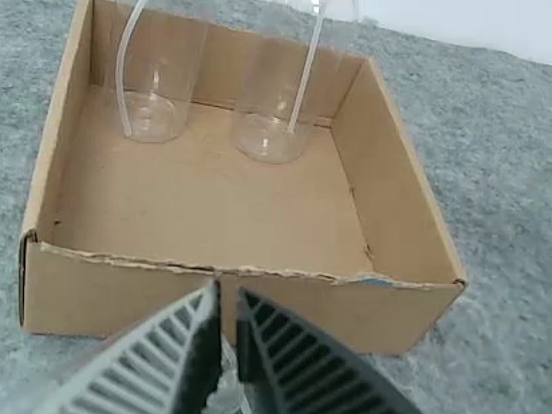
Question: Checking: how far is the point at column 98, row 374 from my camera right now? Answer in inches. A rough figure will do.
Answer: 4 inches

Question: How far back from the point at column 125, row 407 is the point at column 485, row 399 along the optical axis? Answer in inches. A rough figure will do.
Answer: 8 inches

Question: I'd like to know the distance between the point at column 94, row 105 and the point at column 374, row 47. Answer in inches. A rough figure will do.
Answer: 10 inches

